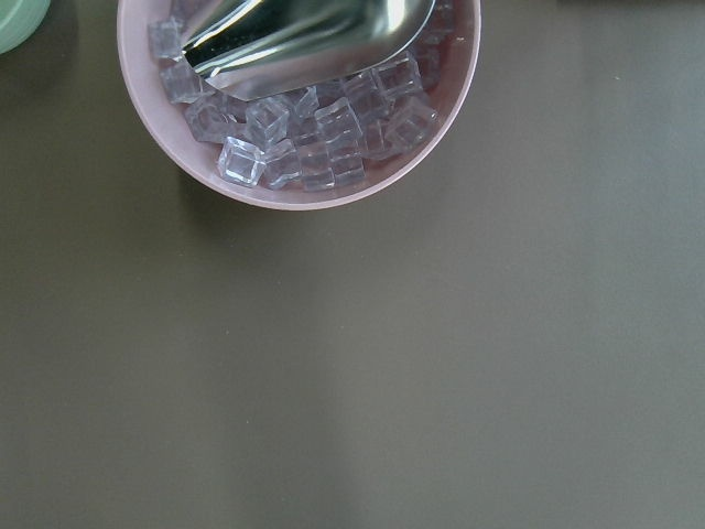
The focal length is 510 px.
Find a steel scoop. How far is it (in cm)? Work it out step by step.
Location: (253, 49)
Edges: (183, 50), (400, 50)
Size in the image = 400 - 183 = 217 px
True size ≈ 12.4 cm
Distance = focal length * true size / size in the image = 510 * 12.4 / 217 = 29.1 cm
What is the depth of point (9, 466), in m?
0.387
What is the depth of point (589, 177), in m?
0.364
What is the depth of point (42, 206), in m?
0.377
